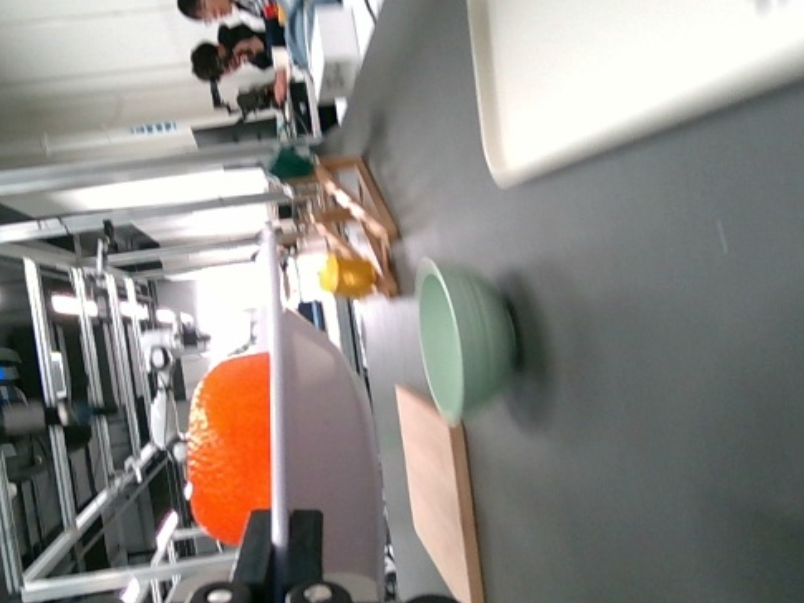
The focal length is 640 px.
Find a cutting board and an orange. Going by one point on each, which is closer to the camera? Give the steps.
Cutting board: pixel (433, 444), depth ≈ 80.6 cm
Orange: pixel (231, 401), depth ≈ 19.5 cm
Compare the depths: 19.5 < 80.6
Answer: orange
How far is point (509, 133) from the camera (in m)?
0.456
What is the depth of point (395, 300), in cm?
101.2
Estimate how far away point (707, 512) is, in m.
0.297
